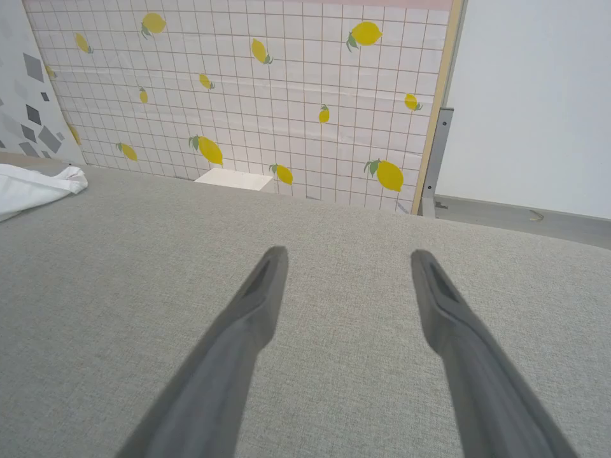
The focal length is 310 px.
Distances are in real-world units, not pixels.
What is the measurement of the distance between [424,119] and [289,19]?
421mm

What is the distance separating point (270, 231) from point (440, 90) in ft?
2.048

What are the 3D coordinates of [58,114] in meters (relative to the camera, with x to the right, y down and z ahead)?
(-0.881, -0.409, 1.186)

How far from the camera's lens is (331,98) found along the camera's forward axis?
33.18 inches

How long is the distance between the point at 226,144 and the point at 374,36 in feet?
1.783

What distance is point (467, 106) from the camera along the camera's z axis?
0.902 metres

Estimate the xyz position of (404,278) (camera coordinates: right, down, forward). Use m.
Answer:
(0.103, 0.051, 0.316)

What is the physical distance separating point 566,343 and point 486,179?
88.1 centimetres

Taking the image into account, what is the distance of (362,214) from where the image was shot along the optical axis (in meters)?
0.433

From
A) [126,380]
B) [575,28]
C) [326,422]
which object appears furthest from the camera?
[575,28]

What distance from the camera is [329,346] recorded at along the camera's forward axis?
0.253m

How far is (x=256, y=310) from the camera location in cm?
8.8

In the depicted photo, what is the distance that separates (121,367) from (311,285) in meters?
0.164

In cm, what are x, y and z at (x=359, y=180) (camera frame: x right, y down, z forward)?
(16.9, -14.6, 94.4)

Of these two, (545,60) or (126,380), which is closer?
(126,380)

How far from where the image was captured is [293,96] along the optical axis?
2.869ft

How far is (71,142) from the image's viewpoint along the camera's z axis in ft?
4.083

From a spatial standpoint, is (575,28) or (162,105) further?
(162,105)

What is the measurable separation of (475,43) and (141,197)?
2.996 feet

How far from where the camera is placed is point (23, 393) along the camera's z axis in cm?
23.4

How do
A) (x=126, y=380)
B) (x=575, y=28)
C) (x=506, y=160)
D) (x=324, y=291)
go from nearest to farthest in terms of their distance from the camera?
(x=126, y=380)
(x=324, y=291)
(x=575, y=28)
(x=506, y=160)

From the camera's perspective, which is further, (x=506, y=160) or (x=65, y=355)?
(x=506, y=160)

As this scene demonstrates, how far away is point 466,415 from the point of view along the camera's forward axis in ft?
0.200
